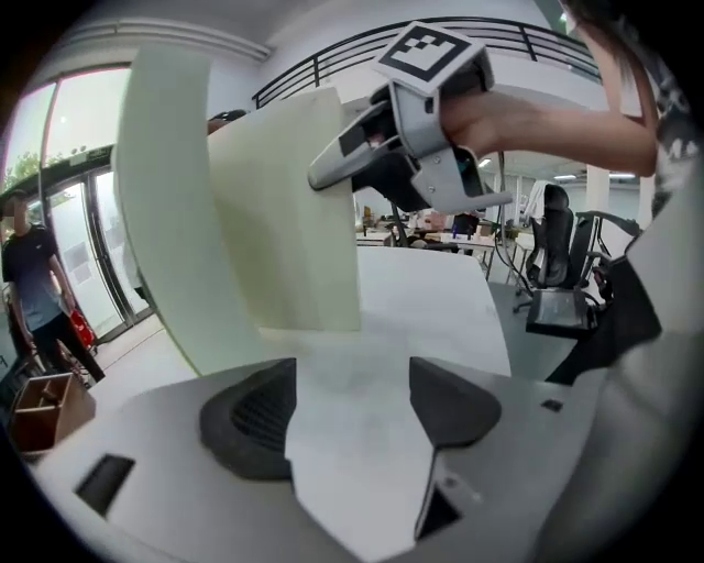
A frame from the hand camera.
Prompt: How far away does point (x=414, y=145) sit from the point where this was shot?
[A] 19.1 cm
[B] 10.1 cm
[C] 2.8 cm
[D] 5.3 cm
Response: [B]

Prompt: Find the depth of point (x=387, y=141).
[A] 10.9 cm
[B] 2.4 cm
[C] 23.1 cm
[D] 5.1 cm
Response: [A]

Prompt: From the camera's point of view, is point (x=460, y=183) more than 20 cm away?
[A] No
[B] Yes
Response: [A]

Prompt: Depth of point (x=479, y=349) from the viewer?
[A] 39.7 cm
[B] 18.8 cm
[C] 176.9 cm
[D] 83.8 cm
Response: [B]

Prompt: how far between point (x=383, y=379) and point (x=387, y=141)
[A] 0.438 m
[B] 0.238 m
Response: [B]

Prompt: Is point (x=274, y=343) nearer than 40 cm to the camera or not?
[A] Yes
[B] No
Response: [A]

